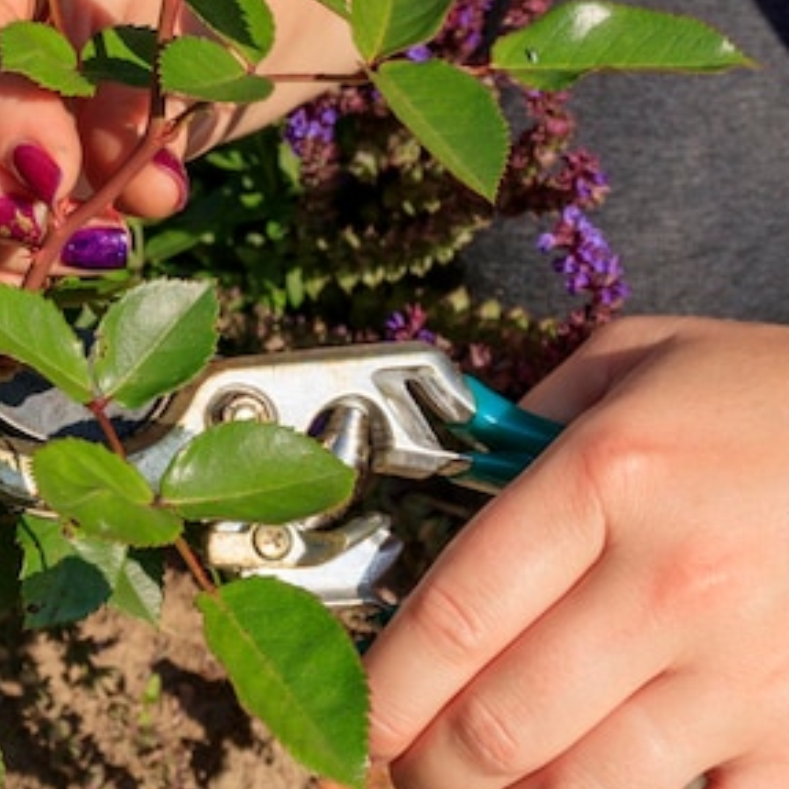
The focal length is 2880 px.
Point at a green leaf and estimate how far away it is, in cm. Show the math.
Pixel: (611, 45)
Endpoints: (493, 48), (735, 45)
Span in the image = √((735 − 493)² + (48 − 45)²) = 242 px
Physical span ≈ 5.0 cm
Depth = focal length × physical span / span in the image = 2880 × 5.0 / 242 = 59.5 cm
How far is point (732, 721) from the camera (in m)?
0.661
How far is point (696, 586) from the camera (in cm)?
65.3
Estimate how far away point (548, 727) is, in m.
0.647
